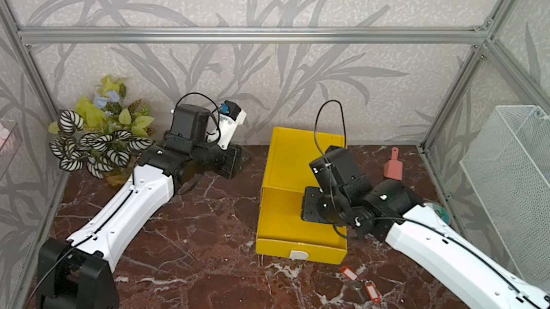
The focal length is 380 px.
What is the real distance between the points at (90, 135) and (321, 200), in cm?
58.3
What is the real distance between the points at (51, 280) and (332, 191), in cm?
42.4
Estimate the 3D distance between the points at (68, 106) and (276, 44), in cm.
64.5
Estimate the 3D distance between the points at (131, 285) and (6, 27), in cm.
69.8
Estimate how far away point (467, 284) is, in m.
0.457
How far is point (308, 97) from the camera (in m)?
1.145
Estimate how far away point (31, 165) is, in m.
1.069
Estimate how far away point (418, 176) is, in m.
1.153
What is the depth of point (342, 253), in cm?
76.5
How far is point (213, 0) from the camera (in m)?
0.921
